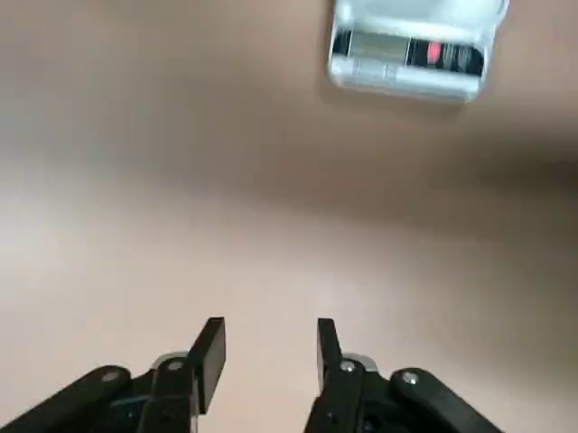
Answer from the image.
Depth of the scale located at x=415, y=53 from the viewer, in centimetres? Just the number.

32.2

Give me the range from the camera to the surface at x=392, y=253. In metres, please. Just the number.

0.371

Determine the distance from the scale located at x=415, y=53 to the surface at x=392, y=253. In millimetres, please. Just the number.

196

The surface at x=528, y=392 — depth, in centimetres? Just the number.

40.5

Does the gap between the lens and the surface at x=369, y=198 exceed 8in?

yes

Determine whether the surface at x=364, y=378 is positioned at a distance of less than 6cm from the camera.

no

